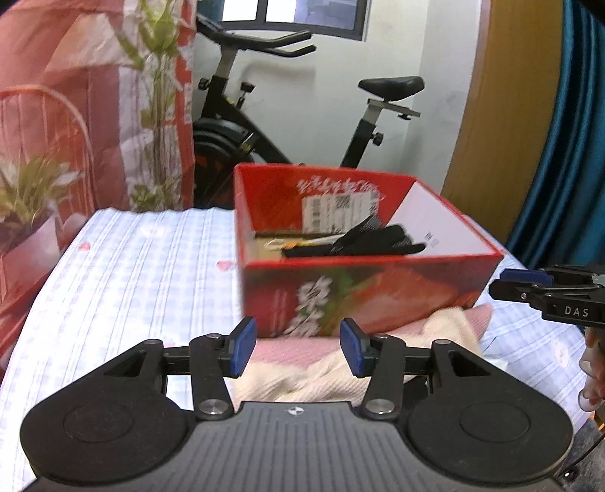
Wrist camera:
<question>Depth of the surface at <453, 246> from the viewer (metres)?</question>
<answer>Maybe 0.330 metres.</answer>
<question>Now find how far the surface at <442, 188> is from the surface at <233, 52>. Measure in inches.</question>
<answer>My estimate is 32.3 inches.</answer>
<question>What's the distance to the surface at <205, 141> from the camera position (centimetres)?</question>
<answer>About 92.7 centimetres.</answer>
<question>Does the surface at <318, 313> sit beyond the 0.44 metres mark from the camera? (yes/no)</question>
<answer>no</answer>
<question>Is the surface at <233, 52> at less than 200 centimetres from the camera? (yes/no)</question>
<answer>yes</answer>
